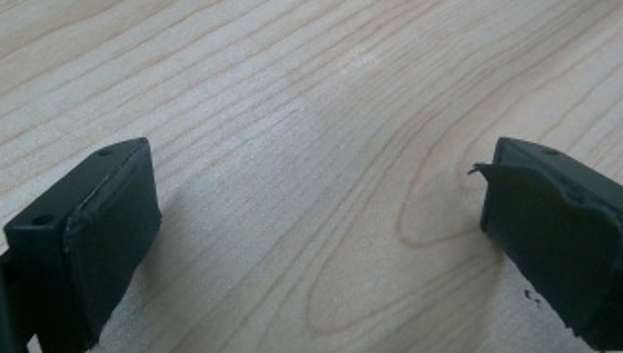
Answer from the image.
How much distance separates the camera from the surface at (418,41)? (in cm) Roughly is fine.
It's about 13 cm away.
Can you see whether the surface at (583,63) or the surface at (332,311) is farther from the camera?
I think the surface at (583,63).
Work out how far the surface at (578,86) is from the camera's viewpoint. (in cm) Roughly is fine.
Depth: 12 cm.
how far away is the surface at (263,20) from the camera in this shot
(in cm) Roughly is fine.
Approximately 13 cm.
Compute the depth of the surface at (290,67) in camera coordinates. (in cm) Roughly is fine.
12 cm, roughly.
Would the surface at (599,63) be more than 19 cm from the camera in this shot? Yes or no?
No
